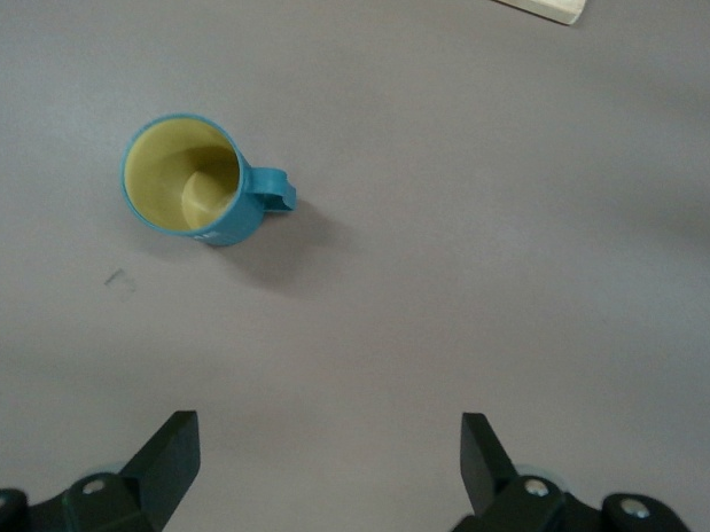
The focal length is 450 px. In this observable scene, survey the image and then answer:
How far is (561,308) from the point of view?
1.250ft

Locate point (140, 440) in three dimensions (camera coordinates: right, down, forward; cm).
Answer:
(-18.3, 14.9, 37.6)

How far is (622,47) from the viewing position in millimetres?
396

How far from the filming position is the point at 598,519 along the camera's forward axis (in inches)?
3.88

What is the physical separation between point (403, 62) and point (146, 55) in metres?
0.230

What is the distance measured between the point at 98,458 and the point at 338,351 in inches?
8.85

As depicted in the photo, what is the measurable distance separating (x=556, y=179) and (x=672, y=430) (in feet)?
0.777

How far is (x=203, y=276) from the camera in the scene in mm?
385

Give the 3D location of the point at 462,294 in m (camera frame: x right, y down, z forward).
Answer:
(0.093, 0.024, 0.382)

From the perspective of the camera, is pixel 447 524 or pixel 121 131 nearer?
pixel 447 524

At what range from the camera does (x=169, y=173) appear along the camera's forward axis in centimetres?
35.2

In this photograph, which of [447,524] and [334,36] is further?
[334,36]

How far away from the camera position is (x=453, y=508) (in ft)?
1.215

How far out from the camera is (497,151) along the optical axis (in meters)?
0.391

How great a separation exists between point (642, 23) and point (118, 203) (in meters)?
0.494

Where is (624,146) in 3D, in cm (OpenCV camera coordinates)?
(23.9, -10.6, 39.0)

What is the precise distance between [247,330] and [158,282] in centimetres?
8.8

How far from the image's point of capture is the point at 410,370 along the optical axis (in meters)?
0.378

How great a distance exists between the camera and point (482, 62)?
0.396 meters

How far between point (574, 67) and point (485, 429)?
38.0cm
